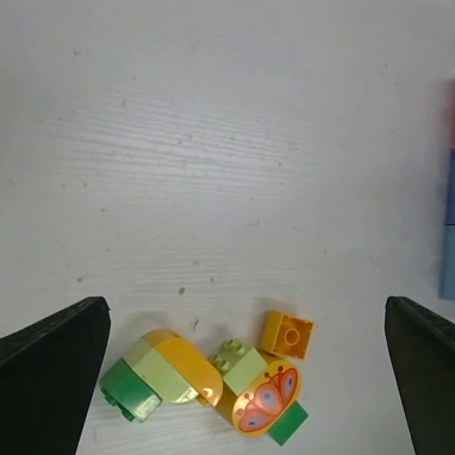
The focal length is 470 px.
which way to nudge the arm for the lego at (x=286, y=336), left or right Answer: Right, judging by the image.
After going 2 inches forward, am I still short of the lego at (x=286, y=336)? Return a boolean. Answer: true
